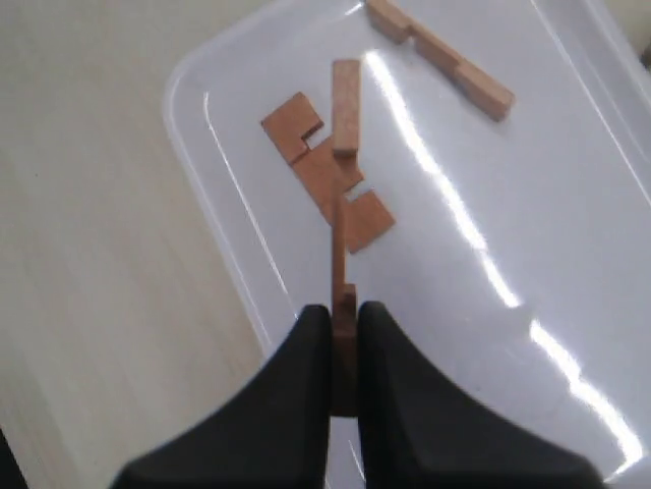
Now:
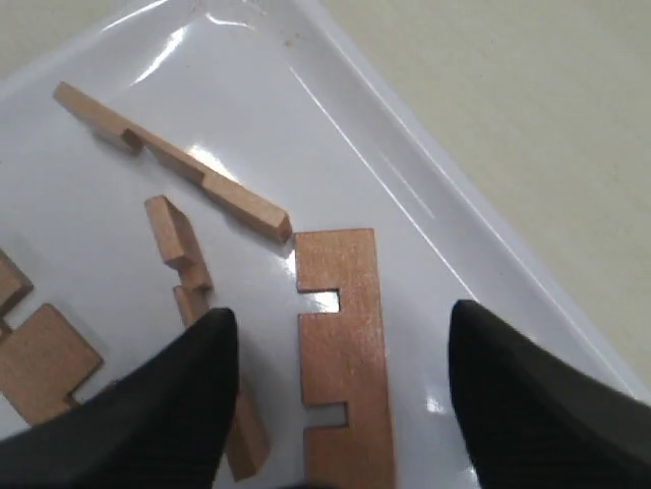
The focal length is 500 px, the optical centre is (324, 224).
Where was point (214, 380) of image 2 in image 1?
on the gripper
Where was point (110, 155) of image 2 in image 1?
[381, 40]
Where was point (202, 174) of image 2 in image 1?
[456, 61]
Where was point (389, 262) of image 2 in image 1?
[574, 145]
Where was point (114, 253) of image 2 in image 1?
[376, 110]
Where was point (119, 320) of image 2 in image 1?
[374, 155]
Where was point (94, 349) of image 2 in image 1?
[357, 170]
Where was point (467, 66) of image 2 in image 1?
out of view
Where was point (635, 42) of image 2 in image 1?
out of view
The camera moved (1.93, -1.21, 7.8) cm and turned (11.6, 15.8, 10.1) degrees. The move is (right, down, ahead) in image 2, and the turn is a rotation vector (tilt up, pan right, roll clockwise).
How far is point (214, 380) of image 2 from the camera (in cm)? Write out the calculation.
In image 1: it moves with the camera, so can't triangulate
Depth ≈ 9.9 cm
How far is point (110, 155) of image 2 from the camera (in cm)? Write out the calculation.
In image 1: (381, 40)
Lens distortion: small
With the camera's turn undone = (381, 40) rotated by (-11.6, -15.8, -10.1) degrees = (220, 152)
Shift in x = 220 − 110 = 110 px
Pixels from centre = 220 − 324 = -104 px
Depth = (focal length × move right − pixels from centre × move ahead) ÷ shift = (500 × 1.93 − (-104) × 7.8) ÷ 110 = (965 − (-811.2)) ÷ 110 = 1776.2 ÷ 110 = 16.1 cm
